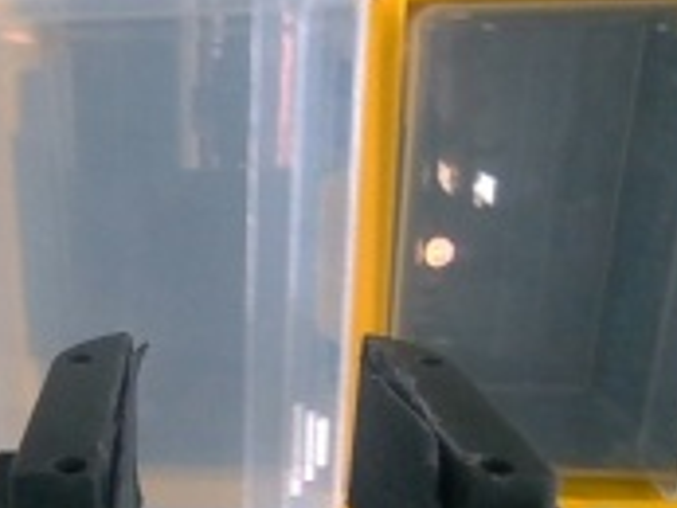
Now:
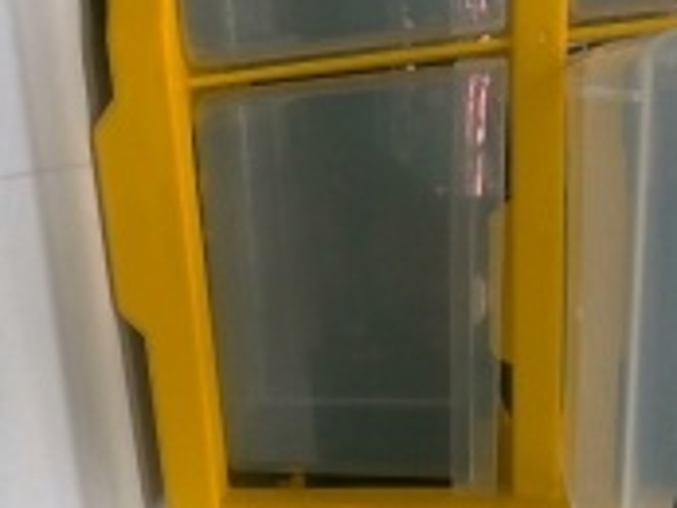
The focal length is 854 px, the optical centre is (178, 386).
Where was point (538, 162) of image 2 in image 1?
out of view
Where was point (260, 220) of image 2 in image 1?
out of view
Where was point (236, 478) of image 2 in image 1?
out of view
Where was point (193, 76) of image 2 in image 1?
out of view
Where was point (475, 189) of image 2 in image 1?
out of view
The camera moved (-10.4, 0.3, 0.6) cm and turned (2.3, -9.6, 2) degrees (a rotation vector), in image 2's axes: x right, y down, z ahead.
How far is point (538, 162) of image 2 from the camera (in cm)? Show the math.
Same point in image 1: out of view, so can't triangulate
Depth by eye ≈ 21.0 cm
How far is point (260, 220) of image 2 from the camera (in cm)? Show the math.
Same point in image 1: out of view, so can't triangulate
Depth by eye ≈ 23.9 cm
